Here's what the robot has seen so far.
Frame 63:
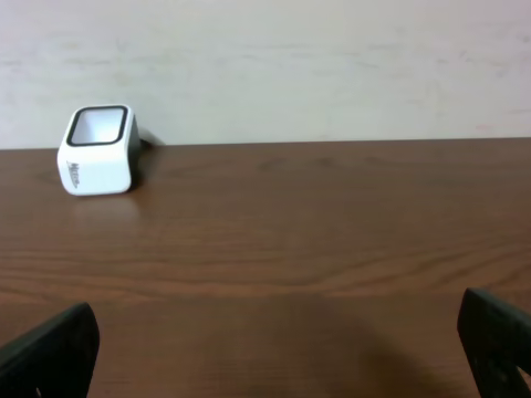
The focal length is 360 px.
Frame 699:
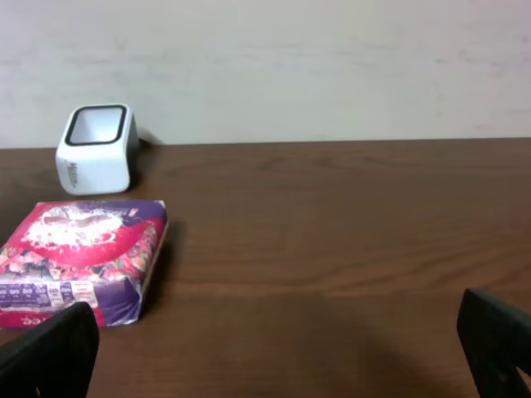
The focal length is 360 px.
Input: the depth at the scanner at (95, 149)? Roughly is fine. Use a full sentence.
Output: The scanner at (95, 149) lies at roughly 449 mm from the camera.
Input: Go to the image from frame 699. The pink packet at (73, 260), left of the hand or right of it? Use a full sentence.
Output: Relative to my fingers, the pink packet at (73, 260) is on my left.
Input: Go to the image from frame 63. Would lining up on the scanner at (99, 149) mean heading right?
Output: No
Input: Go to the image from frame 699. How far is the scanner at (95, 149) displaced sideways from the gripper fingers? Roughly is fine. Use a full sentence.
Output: Lining my fingers up with the scanner at (95, 149) takes a sideways move of 220 mm to the left.
